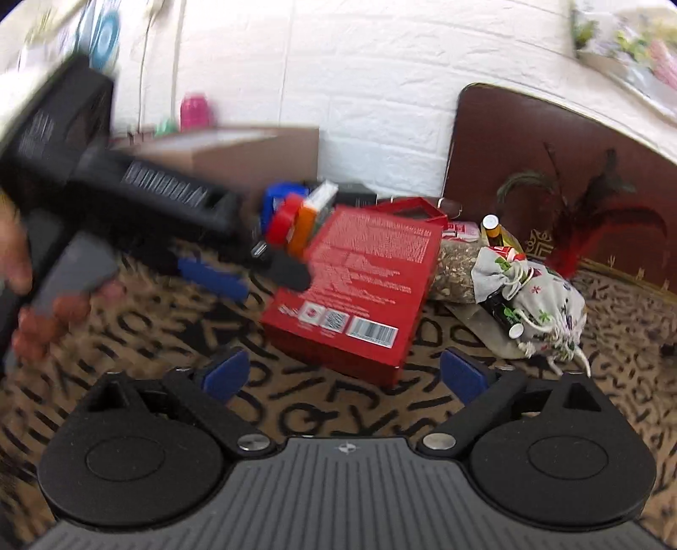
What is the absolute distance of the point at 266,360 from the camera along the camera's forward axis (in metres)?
0.226

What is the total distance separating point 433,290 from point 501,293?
6.5cm

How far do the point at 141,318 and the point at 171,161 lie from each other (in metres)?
0.172

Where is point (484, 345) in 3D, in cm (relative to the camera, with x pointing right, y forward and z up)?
(12.3, 26.2, -6.4)

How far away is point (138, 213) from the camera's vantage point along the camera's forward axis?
10.6 centimetres

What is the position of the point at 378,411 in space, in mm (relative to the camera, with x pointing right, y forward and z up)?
(21, 199, -92)

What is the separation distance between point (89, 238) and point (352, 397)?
188mm

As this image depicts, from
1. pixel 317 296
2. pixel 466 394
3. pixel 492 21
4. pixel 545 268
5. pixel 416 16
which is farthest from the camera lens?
pixel 416 16

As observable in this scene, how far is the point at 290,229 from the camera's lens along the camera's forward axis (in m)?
0.323

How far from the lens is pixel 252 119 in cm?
57.3

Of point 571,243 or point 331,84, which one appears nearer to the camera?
point 571,243

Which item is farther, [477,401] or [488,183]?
[488,183]

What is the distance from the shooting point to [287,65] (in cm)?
49.8

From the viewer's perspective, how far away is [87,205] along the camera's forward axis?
0.335 ft

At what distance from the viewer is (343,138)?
1.735 feet

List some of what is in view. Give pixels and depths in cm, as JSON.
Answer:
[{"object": "white brick wall", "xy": [359, 85], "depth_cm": 47.5}, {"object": "container", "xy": [254, 156], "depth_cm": 38.0}]

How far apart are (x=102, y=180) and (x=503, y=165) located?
19.56 inches

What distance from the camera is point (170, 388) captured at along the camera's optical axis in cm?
7.1
